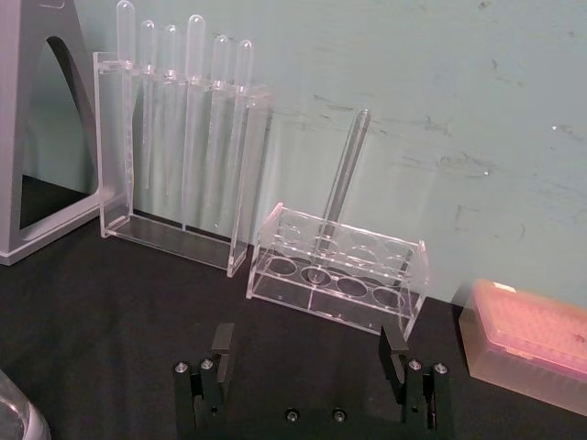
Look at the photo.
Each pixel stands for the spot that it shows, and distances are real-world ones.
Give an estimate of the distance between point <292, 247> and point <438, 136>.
186 millimetres
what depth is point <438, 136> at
338 millimetres
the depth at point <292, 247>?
400 millimetres
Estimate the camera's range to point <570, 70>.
292 millimetres
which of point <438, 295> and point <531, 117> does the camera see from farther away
point <438, 295>
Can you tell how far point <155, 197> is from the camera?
444 millimetres
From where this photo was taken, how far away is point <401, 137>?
347 millimetres
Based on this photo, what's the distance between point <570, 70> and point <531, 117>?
43 millimetres
